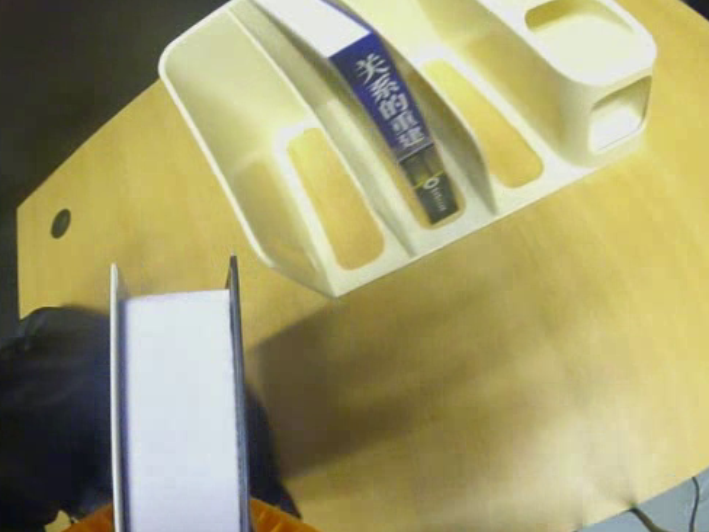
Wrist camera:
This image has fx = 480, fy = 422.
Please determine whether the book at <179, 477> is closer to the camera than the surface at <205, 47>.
Yes

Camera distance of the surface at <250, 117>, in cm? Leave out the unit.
45

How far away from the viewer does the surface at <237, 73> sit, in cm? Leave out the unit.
40

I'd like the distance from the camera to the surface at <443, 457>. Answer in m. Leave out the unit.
0.36

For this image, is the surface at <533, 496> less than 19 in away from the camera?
Yes

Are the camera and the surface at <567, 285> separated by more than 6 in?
Yes

